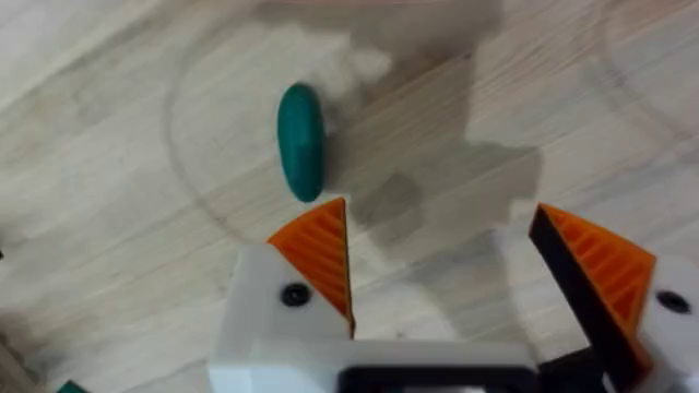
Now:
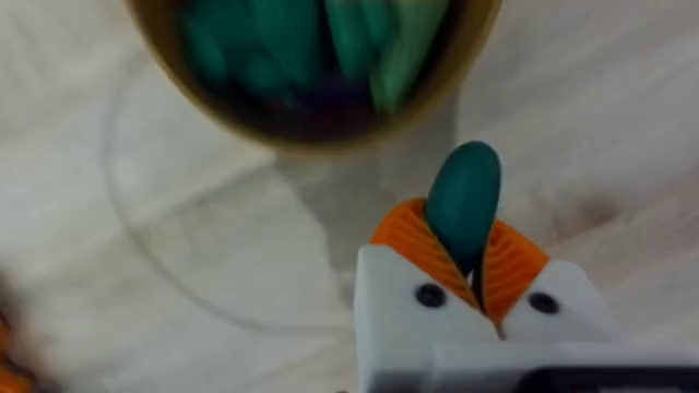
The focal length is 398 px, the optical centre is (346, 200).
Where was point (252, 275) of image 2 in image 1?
[137, 133]
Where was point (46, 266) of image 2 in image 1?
out of view
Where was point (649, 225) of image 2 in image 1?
[486, 65]
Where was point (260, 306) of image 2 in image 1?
[148, 162]
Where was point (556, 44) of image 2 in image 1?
out of view
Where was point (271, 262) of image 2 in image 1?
[150, 119]
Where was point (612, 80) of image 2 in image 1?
out of view
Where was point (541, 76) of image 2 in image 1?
out of view
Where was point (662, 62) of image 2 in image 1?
out of view
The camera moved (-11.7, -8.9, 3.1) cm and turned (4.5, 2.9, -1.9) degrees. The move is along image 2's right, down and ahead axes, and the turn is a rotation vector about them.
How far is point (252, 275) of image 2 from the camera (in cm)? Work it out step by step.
Match in image 1: (137, 133)
Lens distortion: small
With the camera's turn undone = (137, 133) rotated by (-4.5, -2.9, 1.9) degrees = (115, 156)
Disparity in x = 115 − 252 = -137 px
Pixels from centre = 115 − 346 = -231 px
Depth = (focal length × move right − pixels from centre × move ahead) ÷ disparity = (398 × (-11.7) − (-231) × 3.1) ÷ (-137) = (-4656.6 − (-716.1)) ÷ (-137) = -3940.5 ÷ (-137) = 28.8 cm
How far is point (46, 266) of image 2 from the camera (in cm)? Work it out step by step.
Match in image 1: out of view, so can't triangulate
Depth ≈ 28.5 cm
